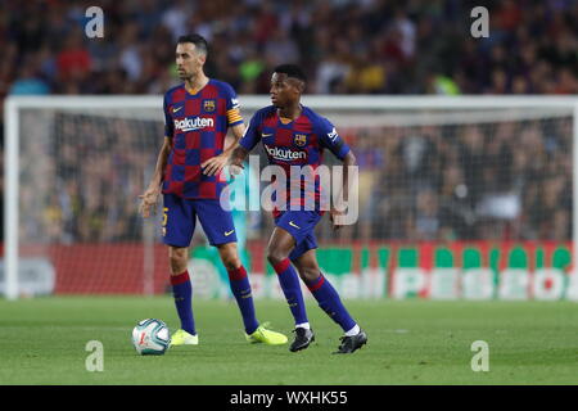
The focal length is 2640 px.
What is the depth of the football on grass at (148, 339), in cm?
1834.4
